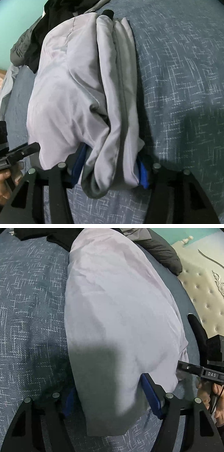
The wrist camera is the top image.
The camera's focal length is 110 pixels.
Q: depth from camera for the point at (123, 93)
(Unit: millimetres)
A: 99 mm
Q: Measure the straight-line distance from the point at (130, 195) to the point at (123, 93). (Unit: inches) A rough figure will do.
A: 5 in
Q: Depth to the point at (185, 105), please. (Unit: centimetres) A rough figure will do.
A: 9 cm
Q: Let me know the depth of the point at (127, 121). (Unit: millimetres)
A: 91 mm
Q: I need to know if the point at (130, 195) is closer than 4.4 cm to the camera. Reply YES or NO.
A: NO
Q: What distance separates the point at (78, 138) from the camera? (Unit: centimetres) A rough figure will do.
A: 10 cm
